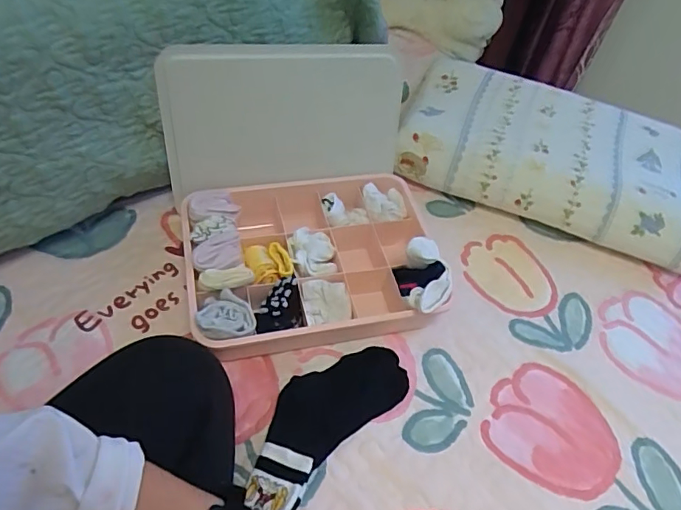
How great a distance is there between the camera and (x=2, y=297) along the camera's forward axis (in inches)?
23.47

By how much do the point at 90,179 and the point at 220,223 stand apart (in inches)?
6.01

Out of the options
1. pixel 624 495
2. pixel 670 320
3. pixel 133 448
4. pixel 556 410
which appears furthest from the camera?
pixel 670 320

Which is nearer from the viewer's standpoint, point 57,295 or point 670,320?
point 57,295

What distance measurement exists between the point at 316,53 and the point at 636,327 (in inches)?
21.49

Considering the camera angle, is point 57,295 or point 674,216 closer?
point 57,295

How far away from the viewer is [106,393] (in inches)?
17.65

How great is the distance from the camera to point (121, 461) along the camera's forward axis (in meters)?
0.362

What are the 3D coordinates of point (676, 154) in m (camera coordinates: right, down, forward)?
(0.528, -0.158, 0.788)

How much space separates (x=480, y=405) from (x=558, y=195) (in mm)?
332

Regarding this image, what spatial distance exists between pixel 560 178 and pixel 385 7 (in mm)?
667

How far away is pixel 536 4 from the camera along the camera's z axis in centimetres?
126.4

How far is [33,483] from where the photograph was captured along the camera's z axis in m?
0.326

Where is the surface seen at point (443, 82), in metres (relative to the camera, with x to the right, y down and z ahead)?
(0.174, -0.292, 0.855)

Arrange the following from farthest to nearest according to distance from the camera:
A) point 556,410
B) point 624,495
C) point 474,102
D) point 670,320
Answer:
1. point 474,102
2. point 670,320
3. point 556,410
4. point 624,495

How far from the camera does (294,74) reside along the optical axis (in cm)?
63.1

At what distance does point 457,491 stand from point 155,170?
20.36 inches

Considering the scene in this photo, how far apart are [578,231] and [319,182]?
38.5 centimetres

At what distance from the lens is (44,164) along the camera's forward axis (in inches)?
20.89

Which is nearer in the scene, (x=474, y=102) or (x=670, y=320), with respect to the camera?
(x=670, y=320)

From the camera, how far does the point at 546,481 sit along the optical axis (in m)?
0.535

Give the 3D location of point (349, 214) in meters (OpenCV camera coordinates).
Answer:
(0.013, -0.056, 0.696)

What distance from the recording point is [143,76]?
562 millimetres
